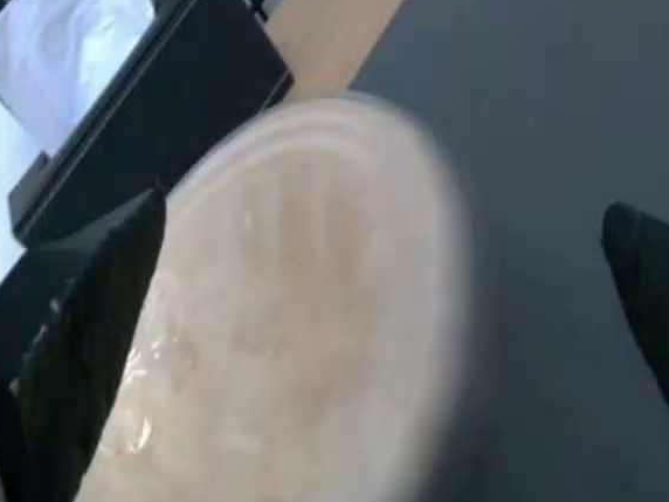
Operator: Let me know the depth of the surface at [607, 413]. [m] Roughly is fine. Leave out the unit.
Robot: 0.16
Operator: the depth at the surface at [538, 419] in m? Roughly is fine. Leave out the unit.
Robot: 0.17
Operator: does the surface at [551, 463] sit closer to the lens than the surface at [507, 364] does
Yes or no?
Robot: yes
Operator: What depth would a depth sensor at the camera report for the surface at [4, 424] in m? Roughly is fine. Leave out the unit.
Robot: 0.08
